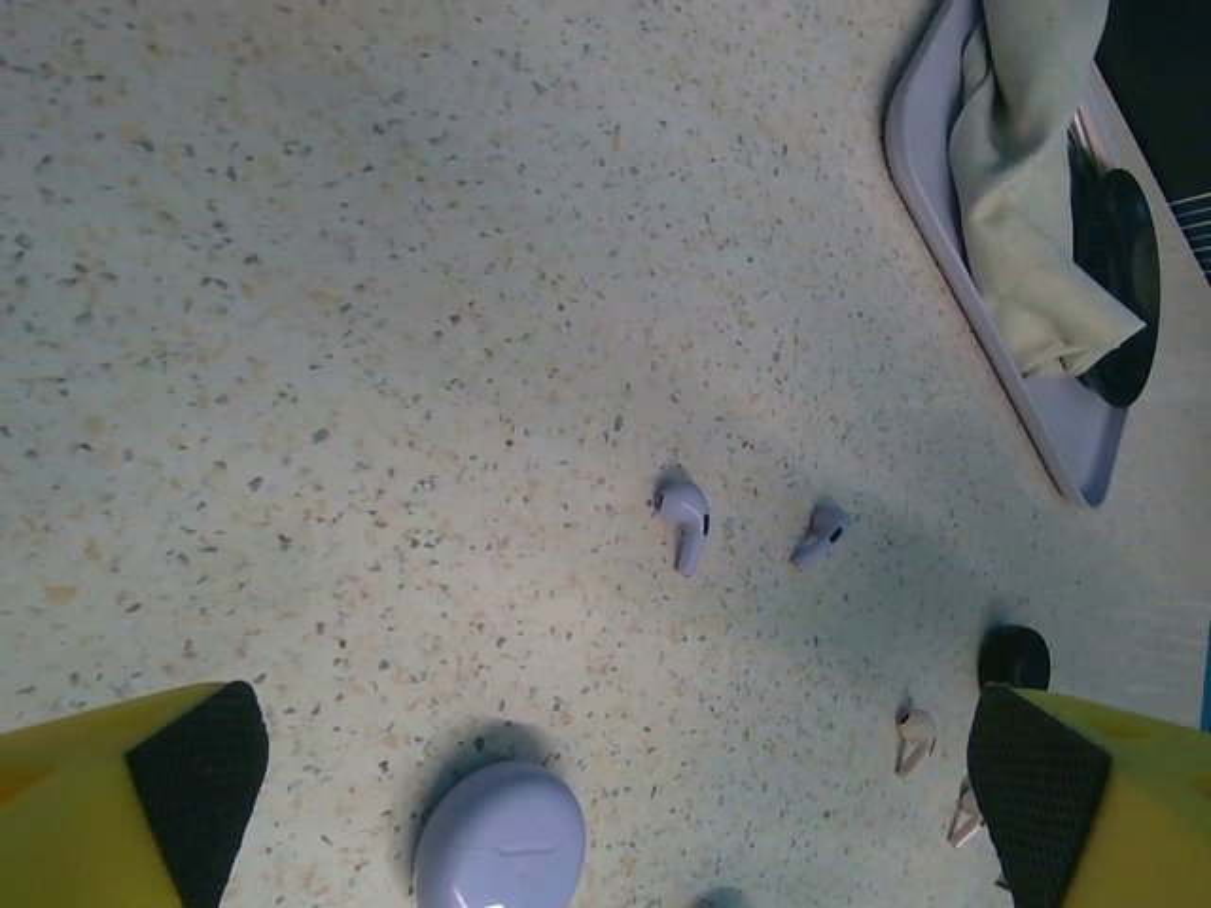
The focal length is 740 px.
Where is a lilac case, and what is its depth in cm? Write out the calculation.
Pixel: (502, 844)
Edges: (422, 834), (585, 834)
Apparent size = 585 - 422 = 163 px
Physical size ≈ 4.6 cm
Depth = focal length × physical size / apparent size = 740 × 4.6 / 163 = 20.9 cm
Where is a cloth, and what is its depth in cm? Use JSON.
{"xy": [1022, 171], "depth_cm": 34.6}
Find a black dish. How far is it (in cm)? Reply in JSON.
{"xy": [1126, 265], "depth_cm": 48.5}
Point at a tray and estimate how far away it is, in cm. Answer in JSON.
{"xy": [1087, 434], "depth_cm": 47.9}
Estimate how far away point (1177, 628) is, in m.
0.606
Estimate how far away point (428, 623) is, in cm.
19.9
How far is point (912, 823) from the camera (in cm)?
35.0
